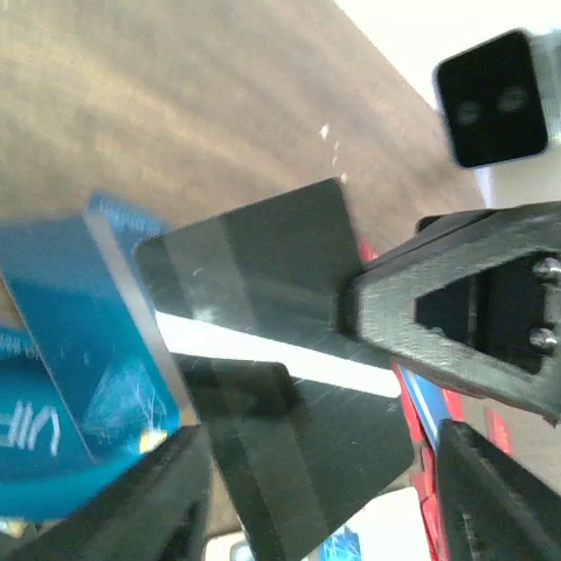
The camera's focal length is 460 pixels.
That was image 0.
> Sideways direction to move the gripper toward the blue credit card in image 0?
Left
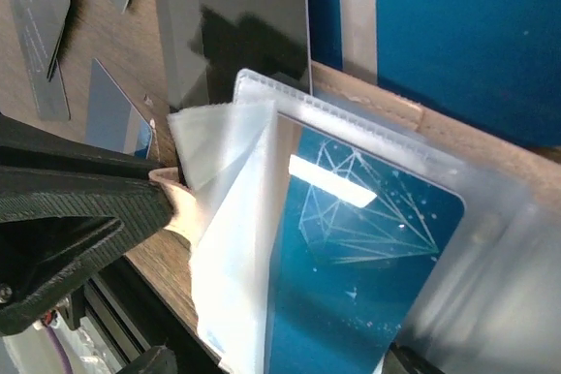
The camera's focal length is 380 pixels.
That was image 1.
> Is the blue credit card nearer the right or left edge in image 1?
Right
